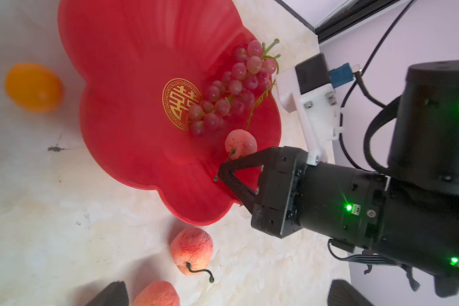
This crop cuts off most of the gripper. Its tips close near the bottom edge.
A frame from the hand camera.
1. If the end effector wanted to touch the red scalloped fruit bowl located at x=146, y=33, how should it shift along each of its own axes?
left by 7.9 cm, up by 10.2 cm, forward by 20.6 cm
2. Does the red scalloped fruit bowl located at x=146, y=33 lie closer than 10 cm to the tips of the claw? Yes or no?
no
